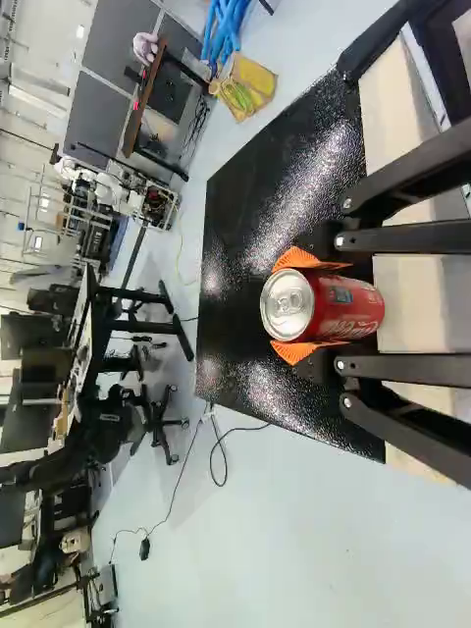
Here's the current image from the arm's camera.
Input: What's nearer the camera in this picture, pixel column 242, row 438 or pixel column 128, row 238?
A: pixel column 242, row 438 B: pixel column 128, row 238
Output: A
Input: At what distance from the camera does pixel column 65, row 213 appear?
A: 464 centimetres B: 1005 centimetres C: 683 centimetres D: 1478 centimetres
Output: A
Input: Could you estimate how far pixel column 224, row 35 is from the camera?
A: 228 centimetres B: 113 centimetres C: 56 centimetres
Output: A
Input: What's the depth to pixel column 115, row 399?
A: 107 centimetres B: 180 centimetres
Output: B
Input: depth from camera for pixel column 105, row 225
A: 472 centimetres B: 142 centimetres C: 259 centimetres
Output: A
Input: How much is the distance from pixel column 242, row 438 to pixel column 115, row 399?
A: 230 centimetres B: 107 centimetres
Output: B
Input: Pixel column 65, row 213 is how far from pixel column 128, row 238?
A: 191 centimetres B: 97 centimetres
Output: A
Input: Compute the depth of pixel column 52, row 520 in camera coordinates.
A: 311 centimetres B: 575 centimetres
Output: A
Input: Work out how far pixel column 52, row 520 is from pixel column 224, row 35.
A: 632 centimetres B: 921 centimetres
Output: A
